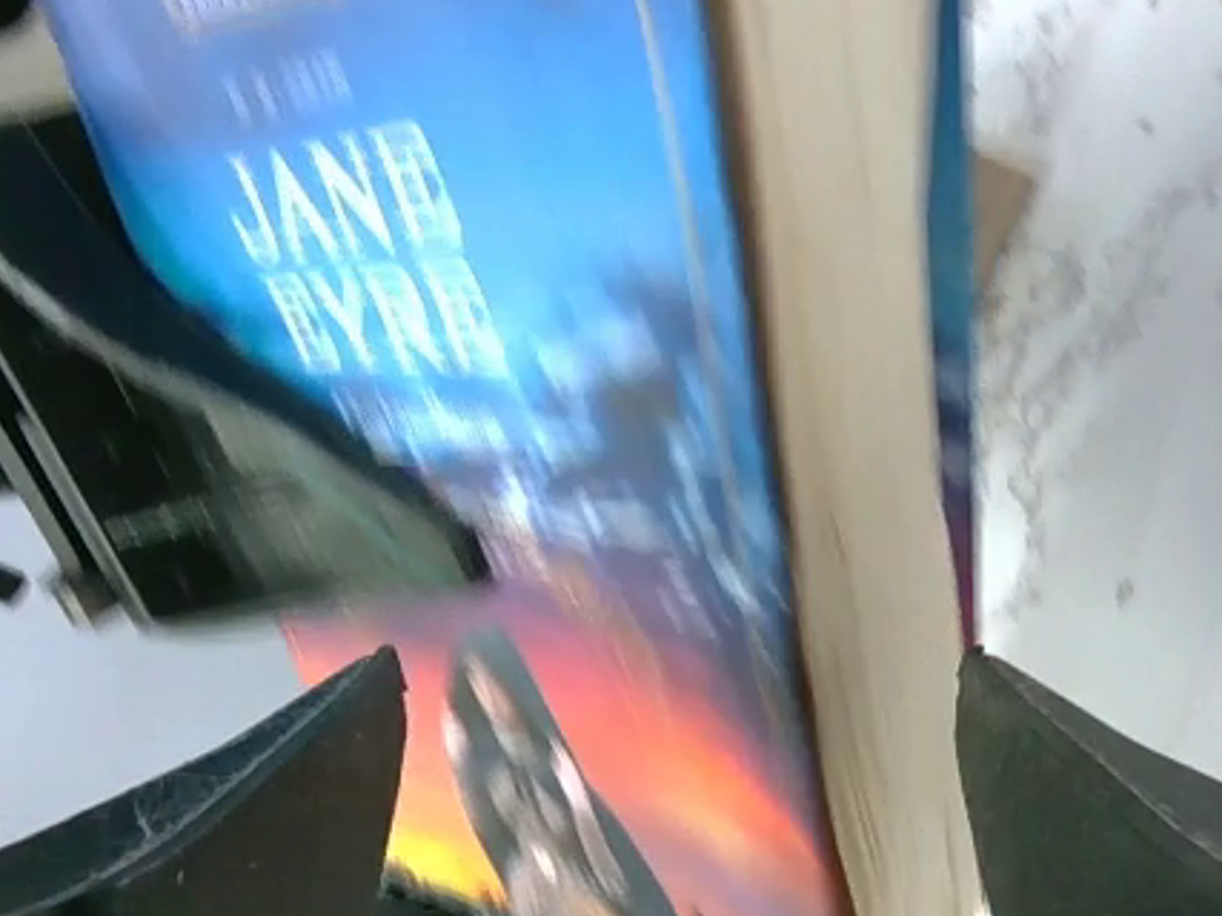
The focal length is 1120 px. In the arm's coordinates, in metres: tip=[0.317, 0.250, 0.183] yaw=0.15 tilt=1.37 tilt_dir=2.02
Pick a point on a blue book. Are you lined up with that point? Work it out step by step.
Blue book: at (416, 93)
Spot straight below the gripper: (739, 691)
Gap right in the picture: about 0.010 m (measured in the arm's xy plane; from this camera angle, the point appears left of the landing spot)
Gap up in the picture: about 0.066 m
Picture right, in the arm's axes = (cos(yaw), sin(yaw)) = (cos(0.15), sin(0.15)) = (0.989, 0.149)
Picture up, in the arm's axes = (-sin(yaw), cos(yaw)) = (-0.149, 0.989)
Move = gap right * picture right + gap up * picture up = 0.010 * (0.989, 0.149) + 0.066 * (-0.149, 0.989) = (0.000, 0.067) m
Goal = tip + move = (0.317, 0.250) + (0.000, 0.067) = (0.317, 0.317) m
Distance to move = sqrt(0.000^2 + 0.067^2) = 0.067 m
Lined up (within 0.02 m)? 0.067 >= 0.02, so no
